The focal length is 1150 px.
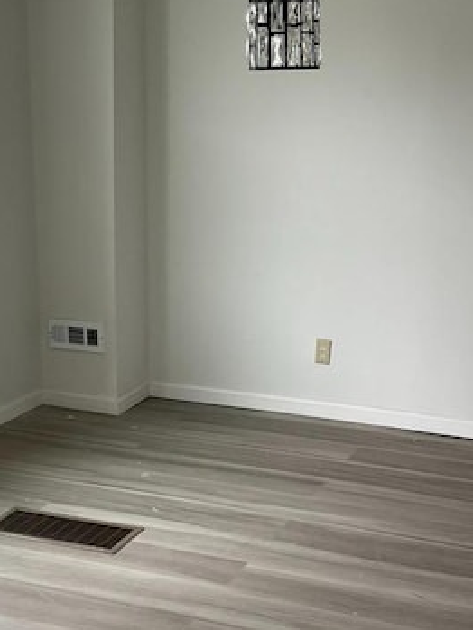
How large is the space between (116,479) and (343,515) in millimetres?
945

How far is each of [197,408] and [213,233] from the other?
0.84 m

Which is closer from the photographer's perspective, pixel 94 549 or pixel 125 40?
pixel 94 549

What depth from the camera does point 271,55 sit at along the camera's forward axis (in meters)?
3.91

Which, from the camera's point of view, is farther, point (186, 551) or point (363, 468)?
point (363, 468)

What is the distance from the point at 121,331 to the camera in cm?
540

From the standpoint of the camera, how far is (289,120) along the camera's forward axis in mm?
5191

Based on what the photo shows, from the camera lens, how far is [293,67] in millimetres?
3932

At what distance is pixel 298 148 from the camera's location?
5191mm

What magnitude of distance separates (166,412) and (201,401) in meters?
0.23

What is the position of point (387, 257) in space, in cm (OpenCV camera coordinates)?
(67, -25, 511)

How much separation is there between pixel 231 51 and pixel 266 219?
0.76 meters

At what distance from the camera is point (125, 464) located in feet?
15.5

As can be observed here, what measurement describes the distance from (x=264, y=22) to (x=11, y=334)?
210cm

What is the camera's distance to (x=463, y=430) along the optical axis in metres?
5.08

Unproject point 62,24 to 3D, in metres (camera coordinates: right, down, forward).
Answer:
(-0.77, -1.29, 5.18)

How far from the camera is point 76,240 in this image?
5352 mm

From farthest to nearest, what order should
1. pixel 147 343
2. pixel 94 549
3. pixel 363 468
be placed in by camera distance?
1. pixel 147 343
2. pixel 363 468
3. pixel 94 549

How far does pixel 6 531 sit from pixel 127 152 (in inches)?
79.5

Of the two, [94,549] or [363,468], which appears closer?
[94,549]

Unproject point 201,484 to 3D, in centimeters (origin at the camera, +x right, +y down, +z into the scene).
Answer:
(-14, 67, 450)

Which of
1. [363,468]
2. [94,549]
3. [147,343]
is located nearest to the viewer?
[94,549]

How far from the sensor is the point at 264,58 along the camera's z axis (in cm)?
393
